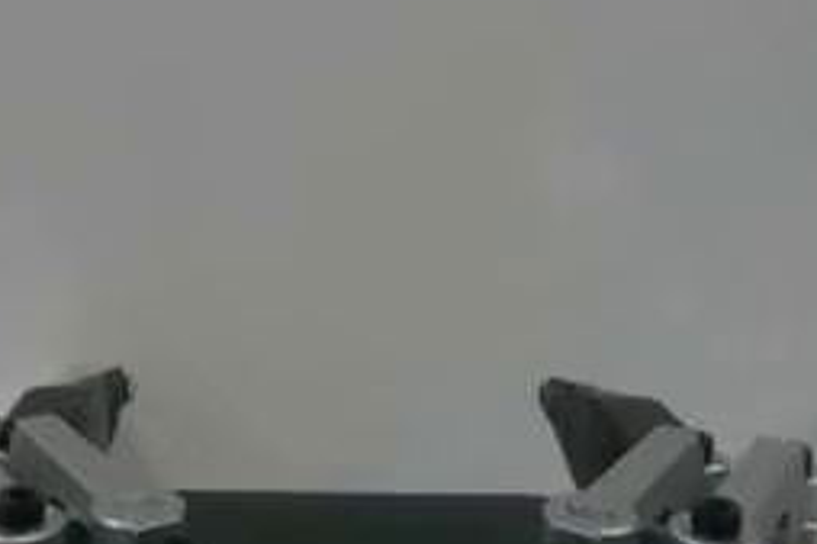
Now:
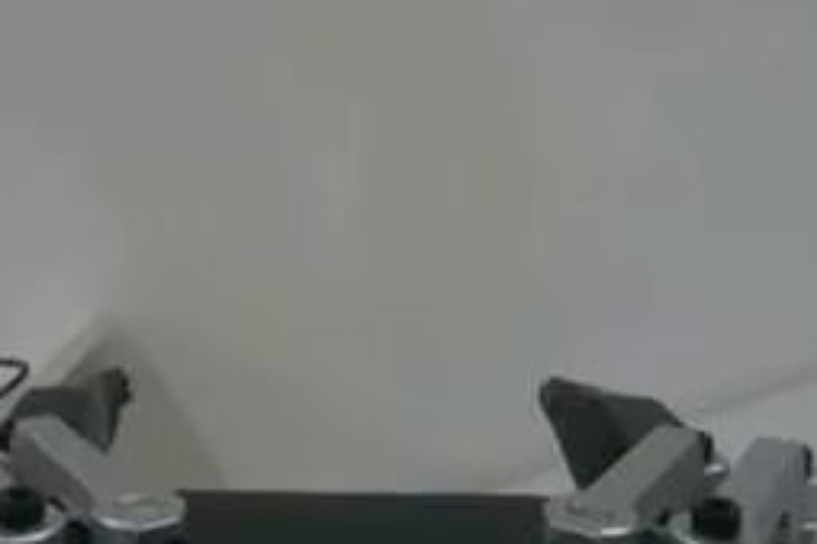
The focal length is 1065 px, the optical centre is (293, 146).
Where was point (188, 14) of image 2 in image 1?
[173, 70]
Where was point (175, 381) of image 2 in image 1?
[147, 427]
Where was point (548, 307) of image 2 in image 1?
[519, 375]
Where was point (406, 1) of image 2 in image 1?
[390, 67]
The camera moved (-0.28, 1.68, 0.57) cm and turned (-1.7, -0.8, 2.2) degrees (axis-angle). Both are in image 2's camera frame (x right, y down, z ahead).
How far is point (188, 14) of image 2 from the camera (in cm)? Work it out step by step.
In image 1: (173, 70)
Lens distortion: small
With the camera's turn undone = (173, 70) rotated by (1.7, 0.8, -2.2) degrees = (184, 43)
Parallax in y = 43 - 14 = 29 px
Pixels from centre = 43 - 146 = -103 px
Depth = (focal length × move down - pixels from centre × move ahead) / parallax = (1065 × 1.68 - (-103) × 0.57) / 29 = (1789.2 - (-58.71)) / 29 = 1847.91 / 29 = 63.7 cm
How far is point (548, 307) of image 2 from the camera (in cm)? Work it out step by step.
In image 1: (519, 375)
Lens distortion: small
With the camera's turn undone = (519, 375) rotated by (1.7, 0.8, -2.2) degrees = (541, 334)
Parallax in y = 334 - 307 = 27 px
Pixels from centre = 334 - 146 = 188 px
Depth = (focal length × move down - pixels from centre × move ahead) / parallax = (1065 × 1.68 - 188 × 0.57) / 27 = (1789.2 - 107.16) / 27 = 1682.04 / 27 = 62.3 cm
